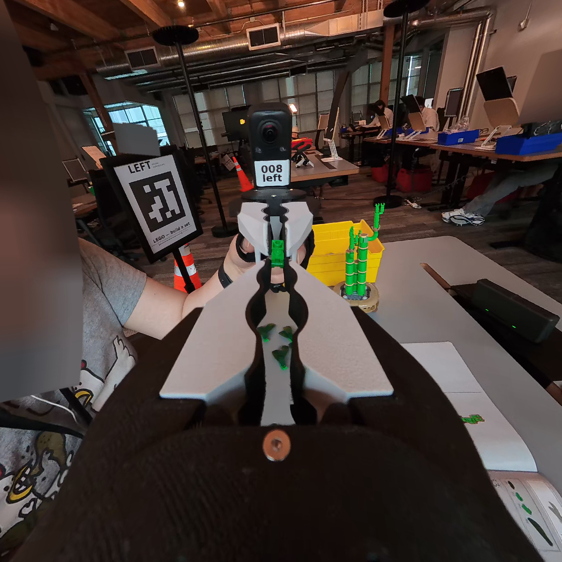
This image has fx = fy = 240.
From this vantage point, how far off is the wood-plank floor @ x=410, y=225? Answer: ~2.60 m
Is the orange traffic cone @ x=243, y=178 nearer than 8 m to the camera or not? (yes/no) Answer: yes
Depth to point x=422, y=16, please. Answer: ~4.83 m
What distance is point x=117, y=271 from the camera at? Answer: ~0.41 m
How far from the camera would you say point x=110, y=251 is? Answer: ~2.34 m
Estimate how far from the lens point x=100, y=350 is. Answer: ~0.37 m
